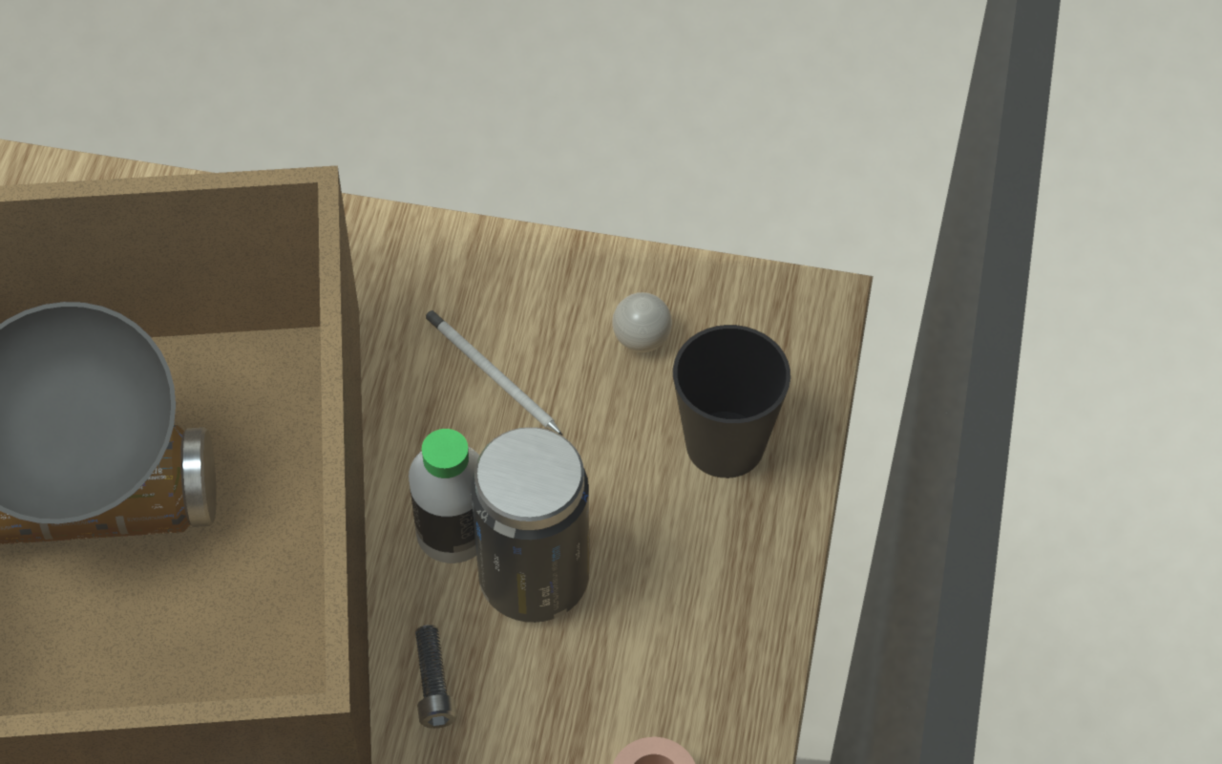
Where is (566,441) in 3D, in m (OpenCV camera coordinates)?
(-0.028, 0.038, 1.470)

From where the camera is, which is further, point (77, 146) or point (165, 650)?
point (77, 146)

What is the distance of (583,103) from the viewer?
293.7 cm

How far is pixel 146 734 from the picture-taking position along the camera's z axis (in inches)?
52.55

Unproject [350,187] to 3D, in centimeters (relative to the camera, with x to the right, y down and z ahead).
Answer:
(-32.0, -23.9, 286.1)

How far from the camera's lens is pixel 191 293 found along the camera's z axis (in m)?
1.635

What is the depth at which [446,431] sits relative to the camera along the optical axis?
1.510m

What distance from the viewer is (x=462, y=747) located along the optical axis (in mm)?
1505

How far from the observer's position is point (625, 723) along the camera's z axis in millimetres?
1515

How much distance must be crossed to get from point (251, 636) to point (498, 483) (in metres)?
0.219

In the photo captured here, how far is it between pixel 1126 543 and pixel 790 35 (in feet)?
2.703

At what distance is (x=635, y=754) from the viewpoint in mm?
1482

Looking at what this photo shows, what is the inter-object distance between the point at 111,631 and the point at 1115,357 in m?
1.516

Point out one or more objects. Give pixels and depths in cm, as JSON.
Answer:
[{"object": "bottle", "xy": [444, 497], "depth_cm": 151.2}, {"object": "pen", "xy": [493, 371], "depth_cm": 165.5}]

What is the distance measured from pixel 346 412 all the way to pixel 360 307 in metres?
0.235

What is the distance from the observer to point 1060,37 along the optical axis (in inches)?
118.20

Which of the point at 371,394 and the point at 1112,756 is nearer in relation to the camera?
the point at 371,394
